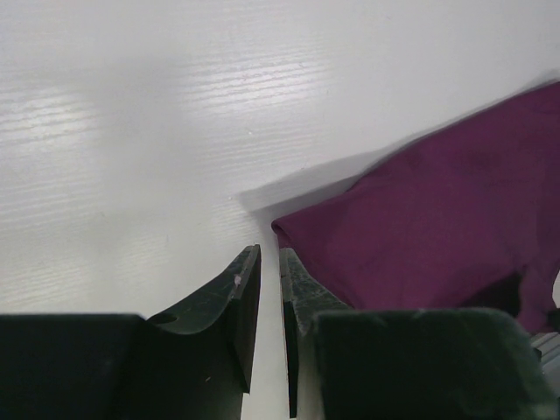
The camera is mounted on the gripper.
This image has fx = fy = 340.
What depth does the camera see the spot at [110, 292] at? Tell me briefly. Measured from the camera, the spot at [110, 292] is 25.3 centimetres away.
distance from camera to the spot at [181, 108]? Tell me briefly. From where the picture was taken, the spot at [181, 108] is about 24.0 centimetres away.
Compared with the spot at [275, 382], is the spot at [89, 228] closer to the camera? Yes or no? Yes
